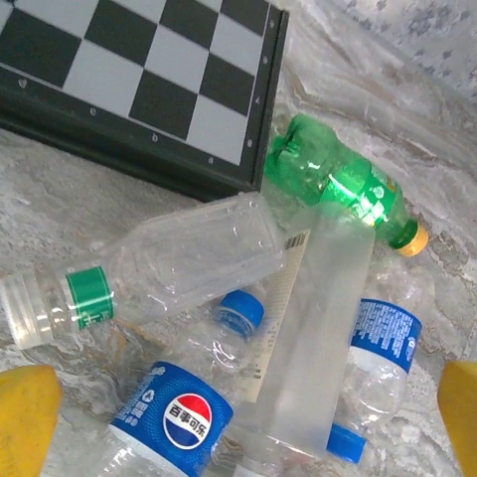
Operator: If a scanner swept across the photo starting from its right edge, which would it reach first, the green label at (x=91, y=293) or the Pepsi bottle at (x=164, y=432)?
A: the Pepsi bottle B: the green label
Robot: A
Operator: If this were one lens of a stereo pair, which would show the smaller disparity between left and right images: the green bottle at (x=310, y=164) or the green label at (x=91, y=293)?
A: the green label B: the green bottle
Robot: B
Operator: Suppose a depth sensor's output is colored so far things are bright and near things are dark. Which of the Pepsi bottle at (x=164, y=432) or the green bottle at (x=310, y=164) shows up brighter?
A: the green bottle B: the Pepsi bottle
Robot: A
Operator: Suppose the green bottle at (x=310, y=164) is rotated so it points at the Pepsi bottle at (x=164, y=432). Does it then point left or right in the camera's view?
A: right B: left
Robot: B
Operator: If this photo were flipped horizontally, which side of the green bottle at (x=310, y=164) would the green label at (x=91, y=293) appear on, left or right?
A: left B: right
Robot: B
